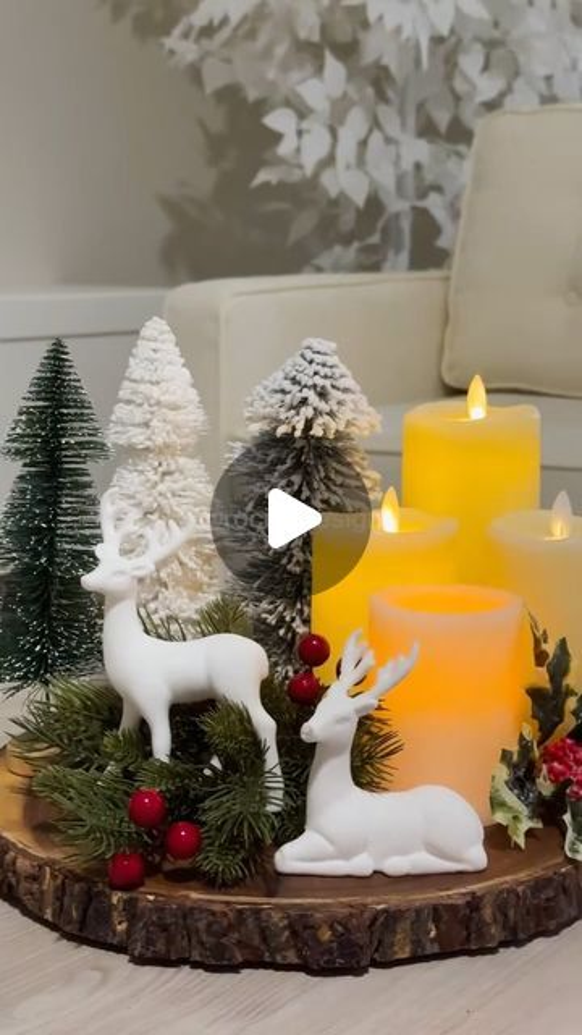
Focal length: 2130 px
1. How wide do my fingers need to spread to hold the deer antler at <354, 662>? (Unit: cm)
~1.4 cm.
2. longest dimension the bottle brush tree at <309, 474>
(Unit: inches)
~7.2 in.
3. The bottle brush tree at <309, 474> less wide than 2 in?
Nope.
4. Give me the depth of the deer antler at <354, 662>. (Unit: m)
~0.976 m.
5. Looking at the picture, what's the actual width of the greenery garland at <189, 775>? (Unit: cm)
~17.7 cm.
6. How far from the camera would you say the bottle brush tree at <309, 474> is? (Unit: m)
~1.162 m.
